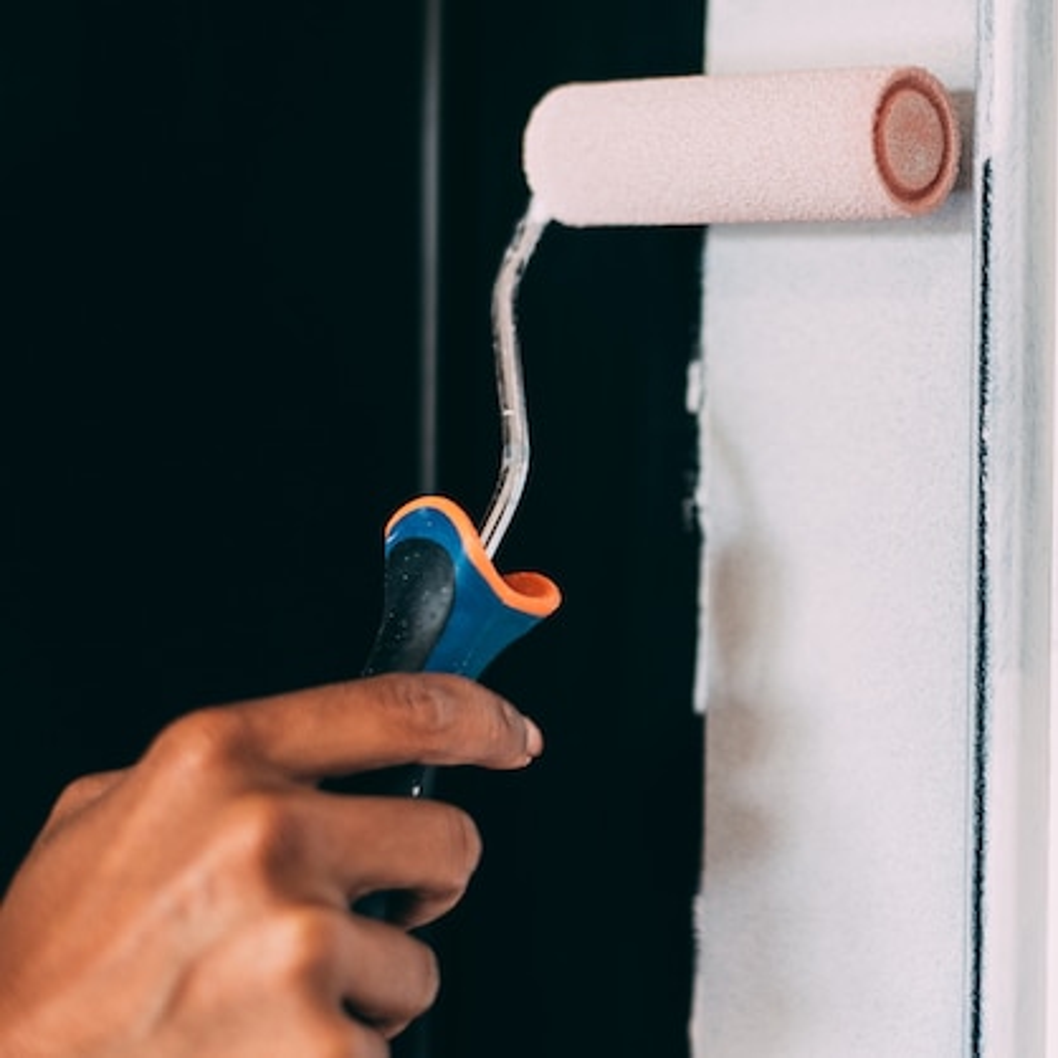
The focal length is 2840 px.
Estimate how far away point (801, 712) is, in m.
0.812
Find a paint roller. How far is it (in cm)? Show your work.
Location: (644, 180)
Endpoints: (363, 909), (811, 74)
Size in the image = sqrt((811 - 363)^2 + (909 - 74)^2) = 948 px
True size ≈ 24.3 cm
Distance = focal length * true size / size in the image = 2840 * 24.3 / 948 = 72.8 cm
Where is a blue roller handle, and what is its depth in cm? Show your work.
Location: (444, 623)
Endpoints: (368, 912), (459, 507)
Size in the image = sqrt((459 - 368)^2 + (912 - 507)^2) = 415 px
True size ≈ 9.9 cm
Distance = focal length * true size / size in the image = 2840 * 9.9 / 415 = 67.7 cm
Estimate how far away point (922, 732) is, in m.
0.790
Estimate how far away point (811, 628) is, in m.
0.808
